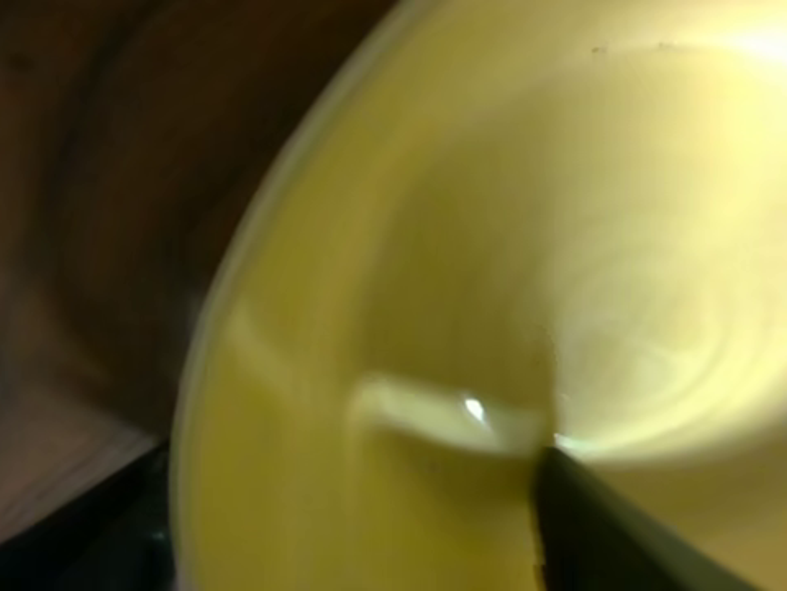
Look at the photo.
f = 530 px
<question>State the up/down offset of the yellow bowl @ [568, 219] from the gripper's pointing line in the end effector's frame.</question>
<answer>0.048 metres up</answer>
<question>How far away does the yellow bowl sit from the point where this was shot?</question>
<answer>roughly 0.080 metres</answer>
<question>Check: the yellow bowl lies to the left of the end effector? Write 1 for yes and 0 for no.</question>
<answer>0</answer>
